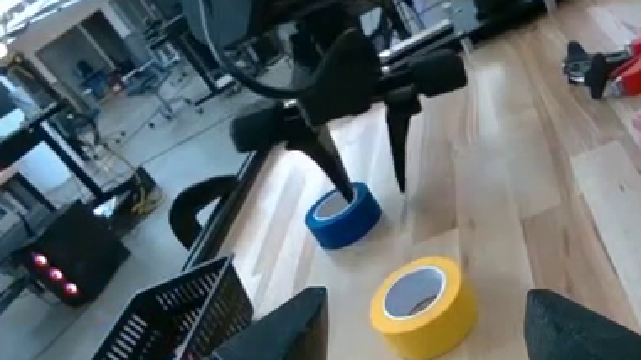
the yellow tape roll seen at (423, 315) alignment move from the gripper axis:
0.9 centimeters right, then 9.3 centimeters down
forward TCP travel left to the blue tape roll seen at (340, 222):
32.6 centimeters
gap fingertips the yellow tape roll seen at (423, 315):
19.5 centimeters
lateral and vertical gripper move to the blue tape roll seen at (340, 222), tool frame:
5.0 centimeters left, then 9.3 centimeters down
